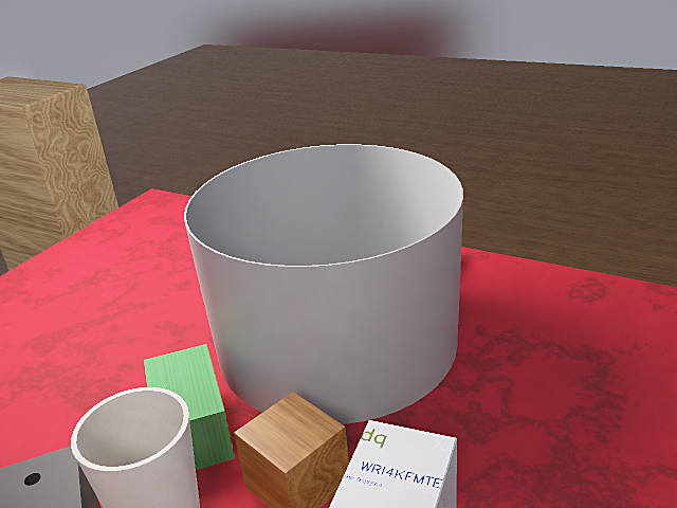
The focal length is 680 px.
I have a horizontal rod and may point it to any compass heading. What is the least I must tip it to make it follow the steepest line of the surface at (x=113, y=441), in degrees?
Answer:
84°.
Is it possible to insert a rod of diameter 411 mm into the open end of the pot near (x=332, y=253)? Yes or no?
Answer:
No.
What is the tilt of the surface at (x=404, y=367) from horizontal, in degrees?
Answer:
89°.
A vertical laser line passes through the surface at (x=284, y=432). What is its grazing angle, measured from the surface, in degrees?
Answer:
90°.
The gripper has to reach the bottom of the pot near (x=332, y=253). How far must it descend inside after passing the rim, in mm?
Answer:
144 mm.
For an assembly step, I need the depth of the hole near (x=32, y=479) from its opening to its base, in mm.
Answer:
6 mm.
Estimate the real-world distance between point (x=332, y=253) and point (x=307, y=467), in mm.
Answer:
306 mm.
